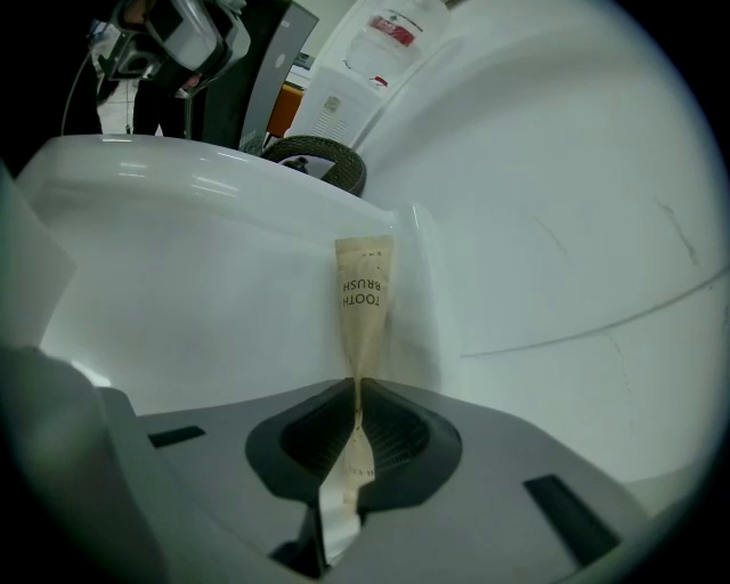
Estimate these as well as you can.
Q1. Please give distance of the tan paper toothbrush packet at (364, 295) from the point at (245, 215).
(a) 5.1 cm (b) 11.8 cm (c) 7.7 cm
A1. (b) 11.8 cm

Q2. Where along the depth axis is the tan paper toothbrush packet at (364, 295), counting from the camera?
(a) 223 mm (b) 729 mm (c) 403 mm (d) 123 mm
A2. (d) 123 mm

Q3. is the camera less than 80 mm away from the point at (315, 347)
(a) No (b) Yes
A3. (a) No

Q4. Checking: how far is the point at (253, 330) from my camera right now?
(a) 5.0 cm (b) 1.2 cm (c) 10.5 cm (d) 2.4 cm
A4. (c) 10.5 cm

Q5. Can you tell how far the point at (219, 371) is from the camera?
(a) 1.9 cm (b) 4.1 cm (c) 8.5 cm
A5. (c) 8.5 cm

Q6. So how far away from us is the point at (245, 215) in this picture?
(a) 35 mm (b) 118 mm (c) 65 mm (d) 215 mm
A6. (b) 118 mm

